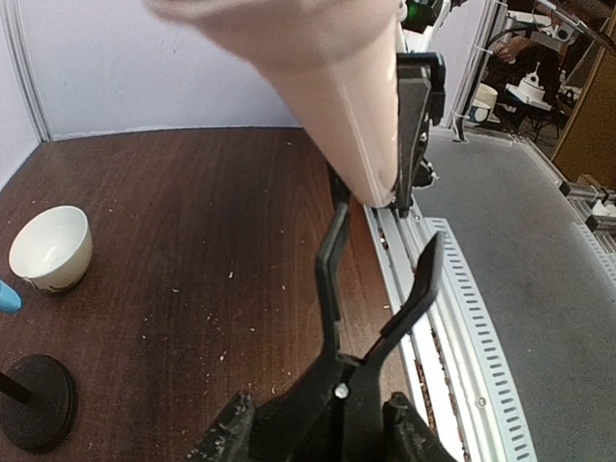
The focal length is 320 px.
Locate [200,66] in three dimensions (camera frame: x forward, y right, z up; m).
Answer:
(0.572, -0.237, 0.356)

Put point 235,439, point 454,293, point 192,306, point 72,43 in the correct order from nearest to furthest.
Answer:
point 235,439 < point 192,306 < point 454,293 < point 72,43

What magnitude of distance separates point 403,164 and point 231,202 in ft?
1.082

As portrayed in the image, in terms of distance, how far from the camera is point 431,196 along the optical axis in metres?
0.512

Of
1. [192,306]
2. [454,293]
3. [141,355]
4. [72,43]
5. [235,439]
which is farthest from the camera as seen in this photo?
[72,43]

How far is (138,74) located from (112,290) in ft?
1.598

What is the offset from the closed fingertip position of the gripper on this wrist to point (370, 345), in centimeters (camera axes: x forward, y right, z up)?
(23.3, 5.5, -5.7)

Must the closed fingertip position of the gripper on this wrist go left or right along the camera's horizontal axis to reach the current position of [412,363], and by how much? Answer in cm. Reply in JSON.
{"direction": "right", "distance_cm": 10.0}

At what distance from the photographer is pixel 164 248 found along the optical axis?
38.6cm

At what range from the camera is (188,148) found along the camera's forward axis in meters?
0.549

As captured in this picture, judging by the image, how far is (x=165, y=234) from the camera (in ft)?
1.319

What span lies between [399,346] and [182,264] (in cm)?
27.1

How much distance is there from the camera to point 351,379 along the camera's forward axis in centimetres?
8.5

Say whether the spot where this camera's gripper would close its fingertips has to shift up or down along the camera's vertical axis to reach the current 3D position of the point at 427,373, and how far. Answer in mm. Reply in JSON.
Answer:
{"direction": "down", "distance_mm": 87}

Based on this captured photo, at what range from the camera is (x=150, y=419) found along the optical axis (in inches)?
9.66

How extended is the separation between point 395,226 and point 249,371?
28.1 centimetres

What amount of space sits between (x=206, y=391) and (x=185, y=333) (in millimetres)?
68

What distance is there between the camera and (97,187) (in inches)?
18.01

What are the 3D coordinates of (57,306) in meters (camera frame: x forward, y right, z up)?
(0.305, -0.318, -0.081)

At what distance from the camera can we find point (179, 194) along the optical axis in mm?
459

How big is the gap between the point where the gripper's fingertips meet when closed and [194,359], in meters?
0.246

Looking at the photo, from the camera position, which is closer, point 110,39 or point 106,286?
point 106,286

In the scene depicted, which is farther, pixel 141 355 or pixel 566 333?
pixel 566 333

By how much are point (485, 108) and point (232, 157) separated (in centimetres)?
63.1

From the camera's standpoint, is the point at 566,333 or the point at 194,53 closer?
the point at 566,333

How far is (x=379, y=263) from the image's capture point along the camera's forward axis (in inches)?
15.97

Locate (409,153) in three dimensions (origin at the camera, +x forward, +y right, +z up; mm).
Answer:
(174, 53, 49)
